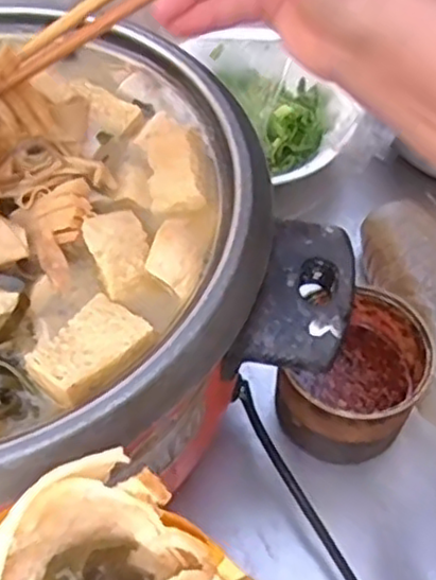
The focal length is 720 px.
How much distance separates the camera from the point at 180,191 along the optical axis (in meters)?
0.387

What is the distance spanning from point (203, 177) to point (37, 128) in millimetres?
91

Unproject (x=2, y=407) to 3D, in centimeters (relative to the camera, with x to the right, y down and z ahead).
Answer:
(-9.5, 5.2, 31.7)

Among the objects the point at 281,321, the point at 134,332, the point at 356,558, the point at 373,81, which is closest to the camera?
the point at 373,81

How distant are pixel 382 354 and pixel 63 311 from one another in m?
0.280

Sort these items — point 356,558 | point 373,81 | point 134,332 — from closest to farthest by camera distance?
point 373,81 → point 134,332 → point 356,558

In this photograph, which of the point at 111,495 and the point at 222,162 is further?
the point at 222,162

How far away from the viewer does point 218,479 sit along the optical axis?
0.556 metres

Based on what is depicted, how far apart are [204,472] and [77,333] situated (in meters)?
0.252

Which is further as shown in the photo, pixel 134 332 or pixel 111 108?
pixel 111 108

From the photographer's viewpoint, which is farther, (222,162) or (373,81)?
(222,162)

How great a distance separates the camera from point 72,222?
0.362 meters

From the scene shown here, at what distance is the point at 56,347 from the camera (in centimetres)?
33.3

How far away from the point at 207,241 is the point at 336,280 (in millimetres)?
80

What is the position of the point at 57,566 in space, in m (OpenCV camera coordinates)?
(-0.059, 0.101, 0.268)

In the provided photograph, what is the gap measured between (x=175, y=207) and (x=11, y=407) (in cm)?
13.6

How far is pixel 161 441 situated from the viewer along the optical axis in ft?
1.797

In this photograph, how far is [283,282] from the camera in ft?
1.282

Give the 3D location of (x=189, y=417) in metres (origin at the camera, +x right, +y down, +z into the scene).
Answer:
(-0.022, 0.097, 0.560)

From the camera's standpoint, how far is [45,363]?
0.326 meters

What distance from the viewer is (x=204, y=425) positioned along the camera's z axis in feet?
1.860

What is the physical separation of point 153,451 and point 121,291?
22.1 cm

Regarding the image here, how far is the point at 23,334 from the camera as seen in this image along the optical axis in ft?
1.140
